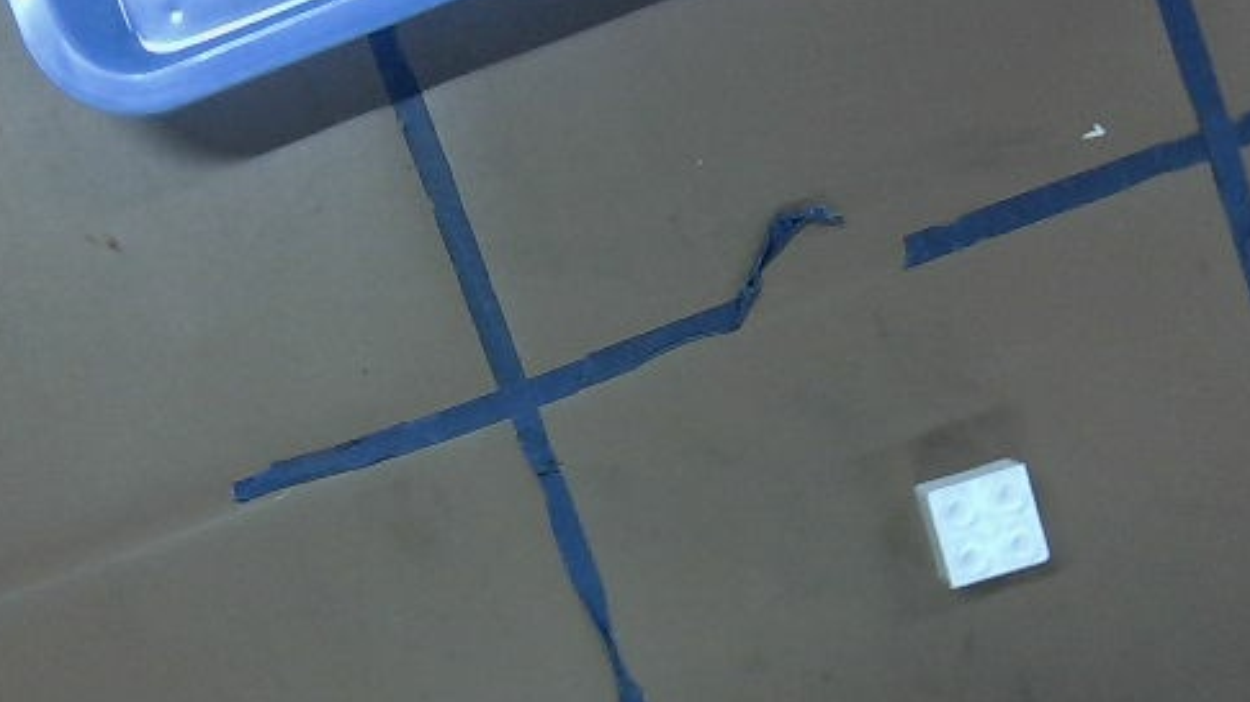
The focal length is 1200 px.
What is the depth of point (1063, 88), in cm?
37.7
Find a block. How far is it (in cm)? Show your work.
Location: (978, 513)
Endpoints: (929, 539), (1037, 507)
Size in the image = sqrt((1037 - 929)^2 + (539 - 507)^2) = 113 px
Actual size ≈ 3.5 cm
Depth = focal length * actual size / size in the image = 1200 * 3.5 / 113 = 37.2 cm
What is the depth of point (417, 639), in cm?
40.8
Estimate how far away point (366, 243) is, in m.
0.393
